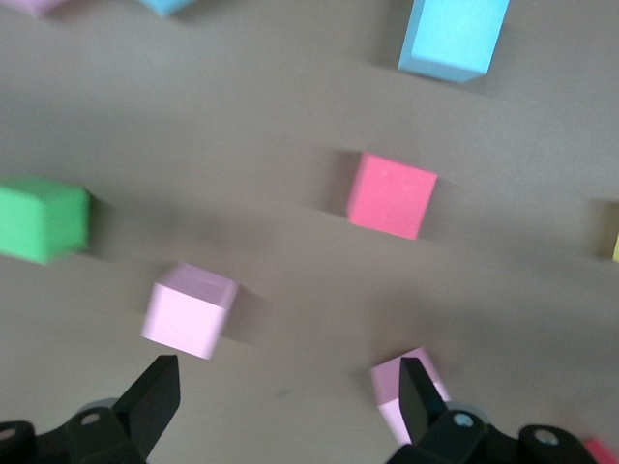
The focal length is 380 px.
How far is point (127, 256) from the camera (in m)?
0.403
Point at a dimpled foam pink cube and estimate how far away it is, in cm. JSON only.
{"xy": [385, 374], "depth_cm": 41.3}
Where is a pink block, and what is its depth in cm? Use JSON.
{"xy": [191, 299], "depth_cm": 34.5}
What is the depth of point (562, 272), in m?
0.390
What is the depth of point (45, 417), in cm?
46.3
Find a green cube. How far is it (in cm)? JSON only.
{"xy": [44, 213], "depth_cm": 33.1}
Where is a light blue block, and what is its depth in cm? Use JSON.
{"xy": [452, 34], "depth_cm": 28.3}
